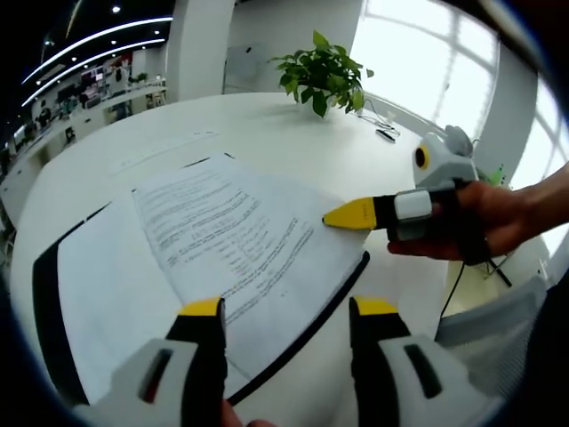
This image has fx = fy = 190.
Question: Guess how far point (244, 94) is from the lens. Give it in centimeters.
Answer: 95.0 cm.

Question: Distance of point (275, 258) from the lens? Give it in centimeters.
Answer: 18.7 cm.

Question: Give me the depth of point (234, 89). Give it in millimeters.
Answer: 2771 mm.

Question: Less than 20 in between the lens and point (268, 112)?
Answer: No.

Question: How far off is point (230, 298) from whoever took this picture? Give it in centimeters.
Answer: 15.0 cm.

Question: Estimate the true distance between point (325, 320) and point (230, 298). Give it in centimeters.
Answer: 9.2 cm.

